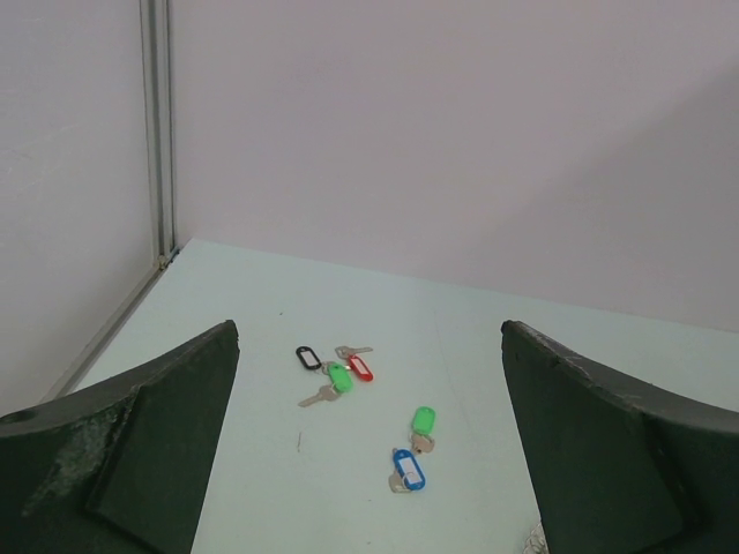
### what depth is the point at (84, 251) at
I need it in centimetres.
54.7cm

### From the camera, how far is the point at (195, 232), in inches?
30.5in

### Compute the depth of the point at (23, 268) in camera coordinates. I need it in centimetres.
44.5cm

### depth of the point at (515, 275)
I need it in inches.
32.2in

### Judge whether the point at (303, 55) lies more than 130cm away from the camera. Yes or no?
no

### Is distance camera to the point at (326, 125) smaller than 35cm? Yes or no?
no

